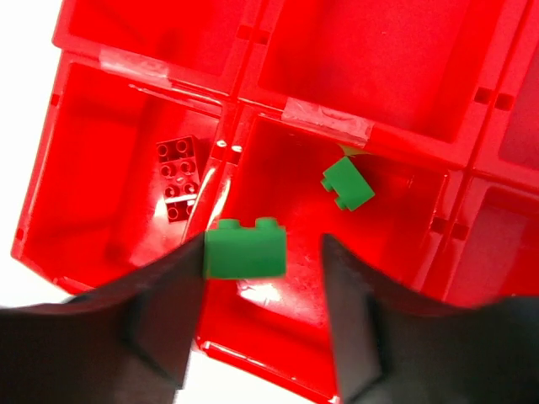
> Determine whether the gripper lies to the right or left of the red lego at (178, 177) in image coordinates.
A) left
B) right
B
> What depth direction, closer to the camera or farther from it, takes the red lego at (178, 177) to the green lego at (246, 247)?
A) farther
B) closer
B
> When the green lego at (246, 247) is moved to the red lego at (178, 177), is the motion up or down in the image?
A) down
B) up
B
